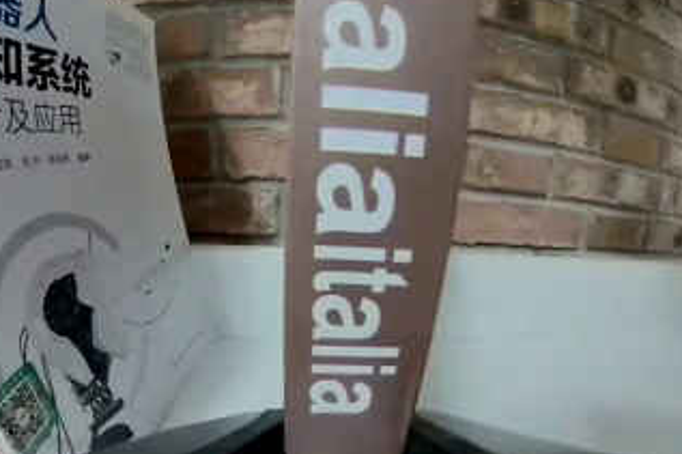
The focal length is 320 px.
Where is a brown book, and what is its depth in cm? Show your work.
Location: (362, 192)
Endpoints: (290, 174), (456, 184)
Span in pixels = sqrt((456 - 290)^2 + (184 - 174)^2) = 166 px
Real span ≈ 2.9 cm
Depth = focal length * real span / span in pixels = 320 * 2.9 / 166 = 5.6 cm
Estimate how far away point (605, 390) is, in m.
0.192
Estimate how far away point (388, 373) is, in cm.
6.5
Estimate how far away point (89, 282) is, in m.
0.137
